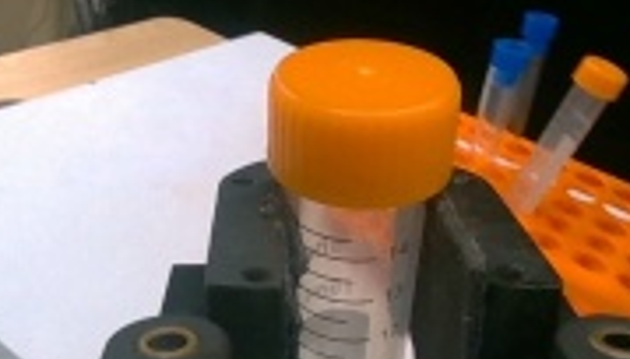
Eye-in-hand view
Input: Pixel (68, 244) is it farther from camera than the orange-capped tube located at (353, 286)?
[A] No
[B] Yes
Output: [B] Yes
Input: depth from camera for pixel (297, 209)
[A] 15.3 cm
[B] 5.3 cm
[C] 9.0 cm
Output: [C] 9.0 cm
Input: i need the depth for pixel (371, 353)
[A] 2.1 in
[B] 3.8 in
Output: [B] 3.8 in
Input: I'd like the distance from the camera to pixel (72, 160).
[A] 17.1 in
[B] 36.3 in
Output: [A] 17.1 in
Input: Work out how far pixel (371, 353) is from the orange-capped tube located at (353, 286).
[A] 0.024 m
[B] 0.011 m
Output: [B] 0.011 m
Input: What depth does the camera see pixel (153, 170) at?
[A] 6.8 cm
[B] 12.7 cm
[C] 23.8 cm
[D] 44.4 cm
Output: [D] 44.4 cm
